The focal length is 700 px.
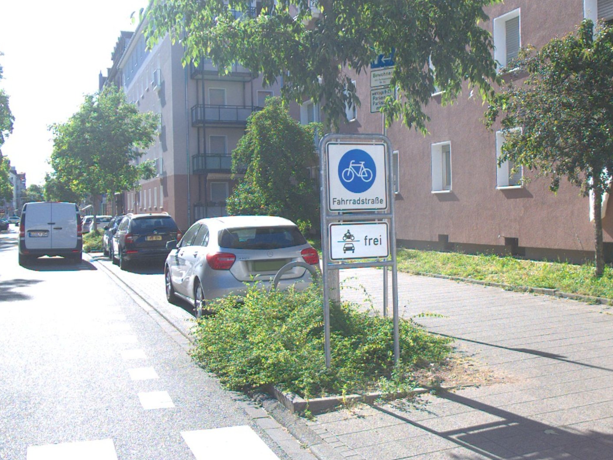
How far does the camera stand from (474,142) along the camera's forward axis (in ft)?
62.3

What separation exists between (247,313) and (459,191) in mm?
13108

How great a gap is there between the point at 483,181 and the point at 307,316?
41.0 ft

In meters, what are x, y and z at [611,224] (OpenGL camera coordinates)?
(6.34, 0.11, -14.36)

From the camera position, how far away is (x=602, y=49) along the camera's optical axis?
993 cm

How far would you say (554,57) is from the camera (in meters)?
11.3

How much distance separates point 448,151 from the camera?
69.4 feet

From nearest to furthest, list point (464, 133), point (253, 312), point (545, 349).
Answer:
point (545, 349), point (253, 312), point (464, 133)

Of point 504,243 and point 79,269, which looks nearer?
point 504,243

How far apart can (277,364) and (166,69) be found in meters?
42.0

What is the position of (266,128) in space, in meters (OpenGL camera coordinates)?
(-1.49, 3.58, -26.03)

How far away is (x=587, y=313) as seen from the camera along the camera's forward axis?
931 centimetres

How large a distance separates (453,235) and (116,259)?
10.4m

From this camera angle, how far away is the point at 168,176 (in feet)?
151

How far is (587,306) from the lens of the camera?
32.4 feet

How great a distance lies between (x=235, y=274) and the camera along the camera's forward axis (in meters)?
9.48

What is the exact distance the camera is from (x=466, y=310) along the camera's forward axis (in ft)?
32.9

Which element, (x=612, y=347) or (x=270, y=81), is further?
(x=270, y=81)

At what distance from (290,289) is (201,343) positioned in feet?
5.68

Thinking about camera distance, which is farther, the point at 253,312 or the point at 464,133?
the point at 464,133

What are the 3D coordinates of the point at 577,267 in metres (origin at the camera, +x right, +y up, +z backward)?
(5.51, -0.72, -14.10)

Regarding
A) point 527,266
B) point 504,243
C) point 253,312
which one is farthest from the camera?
point 504,243

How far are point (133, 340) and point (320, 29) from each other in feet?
14.1
